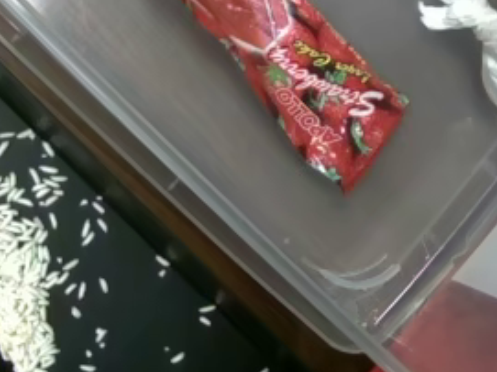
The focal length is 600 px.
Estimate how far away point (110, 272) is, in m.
0.241
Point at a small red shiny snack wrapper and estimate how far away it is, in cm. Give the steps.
Pixel: (338, 107)
Opposite edges: (241, 65), (305, 0)
Apparent size = √((305 - 241)² + (65 - 0)²) = 91 px
True size ≈ 4.0 cm
Depth = focal length × true size / apparent size = 600 × 4.0 / 91 = 26.4 cm
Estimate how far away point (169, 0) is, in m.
0.252
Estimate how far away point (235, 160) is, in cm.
25.7
